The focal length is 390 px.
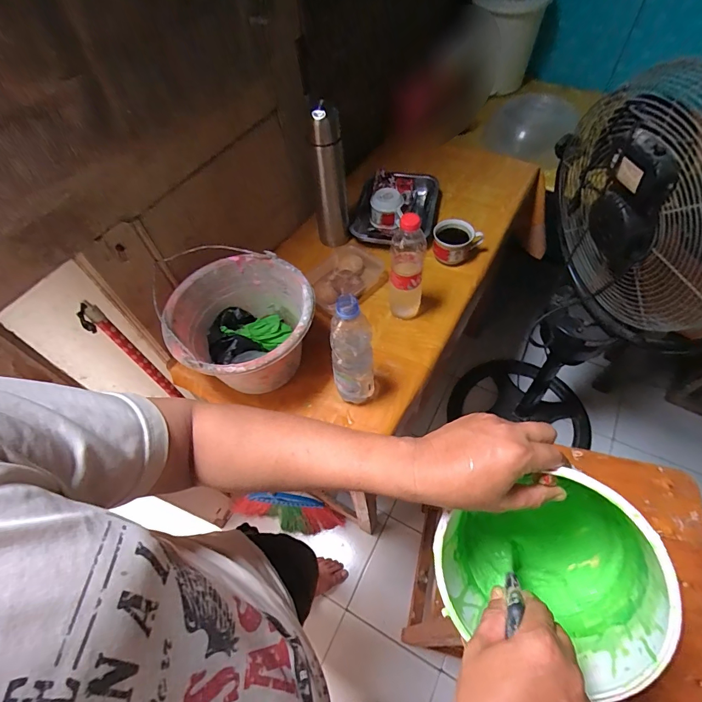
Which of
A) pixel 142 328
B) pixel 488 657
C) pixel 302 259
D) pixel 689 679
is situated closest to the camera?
pixel 488 657

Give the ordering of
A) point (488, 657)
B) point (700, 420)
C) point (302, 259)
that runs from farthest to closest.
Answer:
point (700, 420), point (302, 259), point (488, 657)

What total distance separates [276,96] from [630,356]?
1.53m

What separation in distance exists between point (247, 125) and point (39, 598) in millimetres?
878

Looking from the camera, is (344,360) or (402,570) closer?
(344,360)

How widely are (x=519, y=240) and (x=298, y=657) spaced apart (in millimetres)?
1336

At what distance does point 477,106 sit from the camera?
1.28 meters

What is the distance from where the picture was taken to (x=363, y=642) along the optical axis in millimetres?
1133

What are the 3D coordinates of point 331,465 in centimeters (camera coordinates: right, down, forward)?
(-1.8, 10.3, 35.1)

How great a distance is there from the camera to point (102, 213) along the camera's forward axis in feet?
1.95

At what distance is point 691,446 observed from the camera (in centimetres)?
151.5

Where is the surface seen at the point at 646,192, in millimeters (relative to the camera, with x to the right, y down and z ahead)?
(473, -254, 623)

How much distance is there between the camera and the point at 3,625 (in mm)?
169

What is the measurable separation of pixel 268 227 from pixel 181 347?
2.208 feet

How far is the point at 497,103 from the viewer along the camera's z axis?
136.2 cm

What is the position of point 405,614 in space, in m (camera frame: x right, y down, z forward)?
(0.162, 0.784, 1.158)

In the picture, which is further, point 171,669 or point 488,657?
point 488,657

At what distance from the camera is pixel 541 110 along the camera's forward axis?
120.3cm

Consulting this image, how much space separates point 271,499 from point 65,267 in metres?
0.89

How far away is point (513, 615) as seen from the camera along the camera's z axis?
0.31 meters

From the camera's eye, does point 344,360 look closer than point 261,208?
Yes

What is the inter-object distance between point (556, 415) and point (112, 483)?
1487mm

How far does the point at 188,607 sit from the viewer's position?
24.9 cm
